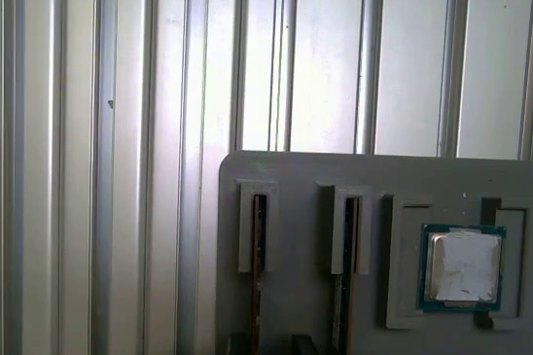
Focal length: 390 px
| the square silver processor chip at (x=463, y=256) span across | 32 mm |
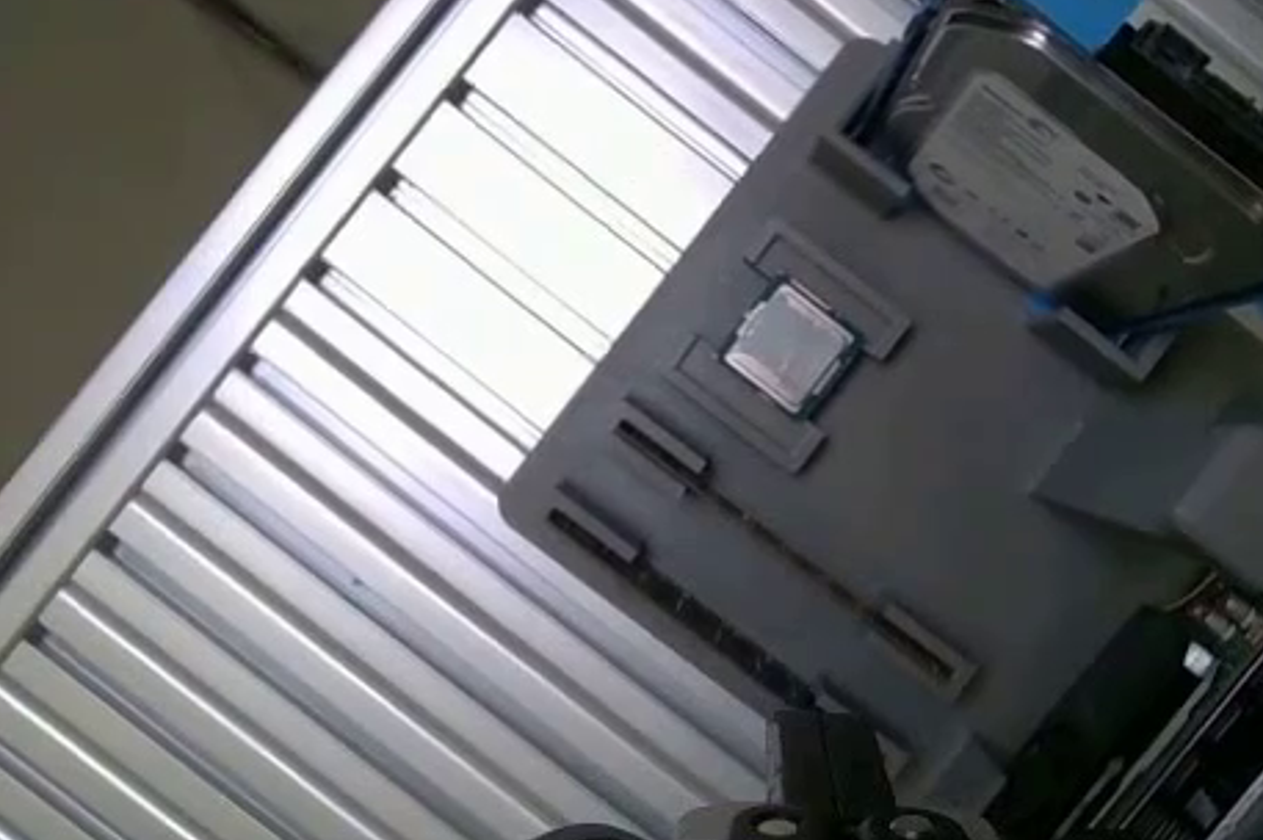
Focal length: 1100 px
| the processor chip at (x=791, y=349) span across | 37 mm |
